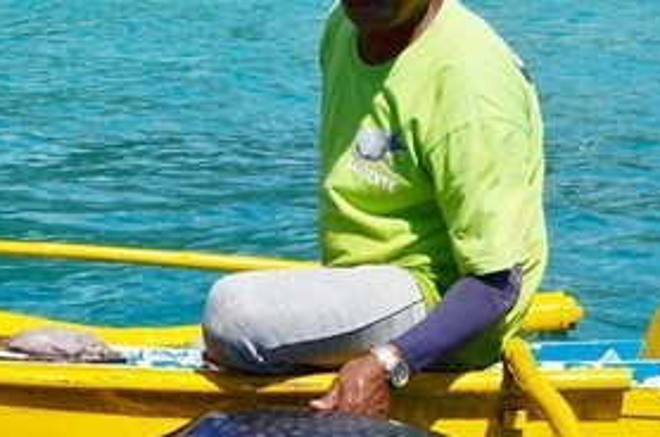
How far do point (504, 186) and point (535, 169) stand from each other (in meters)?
0.21

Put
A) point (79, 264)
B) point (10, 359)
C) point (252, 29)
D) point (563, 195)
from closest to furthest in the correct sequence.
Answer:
point (10, 359) → point (79, 264) → point (563, 195) → point (252, 29)

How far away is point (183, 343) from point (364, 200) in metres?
1.52

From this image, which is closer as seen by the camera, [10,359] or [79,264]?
[10,359]

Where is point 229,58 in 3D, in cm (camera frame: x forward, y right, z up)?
(2263, -125, 199)

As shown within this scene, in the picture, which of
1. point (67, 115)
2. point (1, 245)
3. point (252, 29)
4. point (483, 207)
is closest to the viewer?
point (483, 207)

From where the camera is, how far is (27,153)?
47.0ft

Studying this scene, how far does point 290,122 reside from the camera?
53.4ft

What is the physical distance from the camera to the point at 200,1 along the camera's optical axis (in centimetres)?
3389

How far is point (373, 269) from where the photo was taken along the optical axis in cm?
477

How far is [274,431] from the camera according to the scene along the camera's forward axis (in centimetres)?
477

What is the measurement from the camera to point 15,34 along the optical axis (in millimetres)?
26316

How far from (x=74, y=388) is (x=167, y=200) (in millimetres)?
6911

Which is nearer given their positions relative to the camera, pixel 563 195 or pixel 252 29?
pixel 563 195

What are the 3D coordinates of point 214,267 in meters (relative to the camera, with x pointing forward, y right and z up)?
(6.32, -0.40, -0.17)

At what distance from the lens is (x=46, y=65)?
71.2 feet

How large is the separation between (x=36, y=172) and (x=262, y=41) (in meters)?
12.2

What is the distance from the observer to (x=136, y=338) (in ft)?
20.3

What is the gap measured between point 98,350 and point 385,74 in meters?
1.47

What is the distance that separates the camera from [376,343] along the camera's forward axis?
4.80 metres

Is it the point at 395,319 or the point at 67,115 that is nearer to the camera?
the point at 395,319

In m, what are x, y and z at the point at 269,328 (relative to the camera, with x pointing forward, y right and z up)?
(4.84, -0.16, -0.29)

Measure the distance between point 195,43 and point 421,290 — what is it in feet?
66.6
